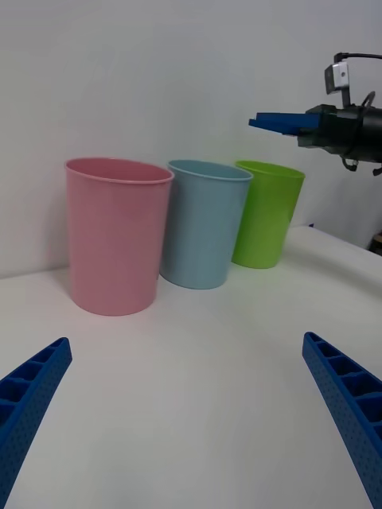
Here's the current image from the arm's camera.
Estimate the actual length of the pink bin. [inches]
10.0
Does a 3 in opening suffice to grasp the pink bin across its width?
no
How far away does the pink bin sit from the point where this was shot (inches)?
16.3
